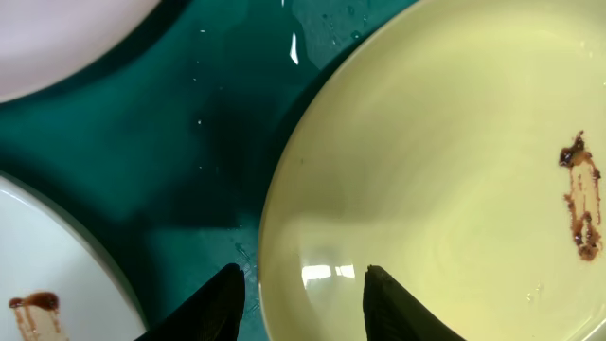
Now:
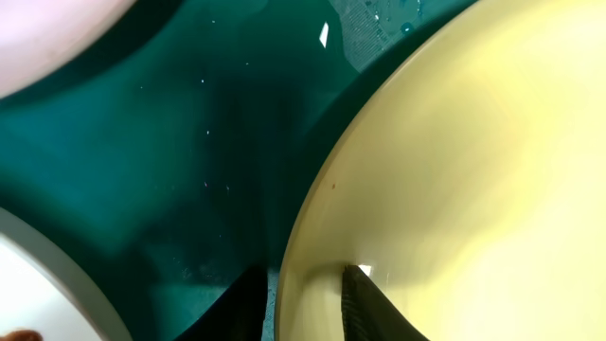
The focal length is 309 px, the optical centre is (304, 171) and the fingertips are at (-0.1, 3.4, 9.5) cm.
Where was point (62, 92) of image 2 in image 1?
[82, 88]
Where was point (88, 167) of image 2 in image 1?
[101, 151]
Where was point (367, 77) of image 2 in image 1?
[324, 73]
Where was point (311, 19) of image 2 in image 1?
[280, 29]
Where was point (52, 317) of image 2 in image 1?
[66, 278]
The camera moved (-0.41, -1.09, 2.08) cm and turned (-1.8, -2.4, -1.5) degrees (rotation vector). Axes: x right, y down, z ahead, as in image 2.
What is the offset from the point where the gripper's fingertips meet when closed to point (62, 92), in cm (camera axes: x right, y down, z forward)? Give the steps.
In image 1: (82, 88)
Lens distortion: small
With the camera's turn undone = (82, 88) rotated by (1.8, 2.4, 1.5) degrees = (101, 74)
Disparity in x = 101 - 62 = 39 px
Pixels from centre = 101 - 304 = -203 px
Depth = (focal length * move right - pixels from centre * move ahead) / disparity = (309 * (-0.41) - (-203) * 2.08) / 39 = (-126.69 - (-422.24)) / 39 = 295.55 / 39 = 7.6 cm
Right of the camera = (x - centre x) * depth / focal length = (62 - 304) * 7.6 / 309 = -6.0 cm
Down from the camera = (y - centre y) * depth / focal length = (92 - 171) * 7.6 / 309 = -1.9 cm
Offset = (right, down, depth) - fingertips = (-6.0, -1.9, 7.6) - (-0.1, 3.4, 9.5) = (-5.9, -5.3, -1.9) cm
Is that point where the fingertips would close? no
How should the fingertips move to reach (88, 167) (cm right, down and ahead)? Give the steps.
In image 1: (101, 151)
Lens distortion: small
With the camera's turn undone = (101, 151) rotated by (1.8, 2.4, 1.5) degrees = (119, 137)
Disparity in x = 119 - 88 = 31 px
Pixels from centre = 119 - 304 = -185 px
Depth = (focal length * move right - pixels from centre * move ahead) / disparity = (309 * (-0.41) - (-185) * 2.08) / 31 = (-126.69 - (-384.8)) / 31 = 258.11 / 31 = 8.3 cm
Right of the camera = (x - centre x) * depth / focal length = (88 - 304) * 8.3 / 309 = -5.8 cm
Down from the camera = (y - centre y) * depth / focal length = (167 - 171) * 8.3 / 309 = -0.1 cm
Offset = (right, down, depth) - fingertips = (-5.8, -0.1, 8.3) - (-0.1, 3.4, 9.5) = (-5.7, -3.5, -1.2) cm
Is that point where the fingertips would close? no
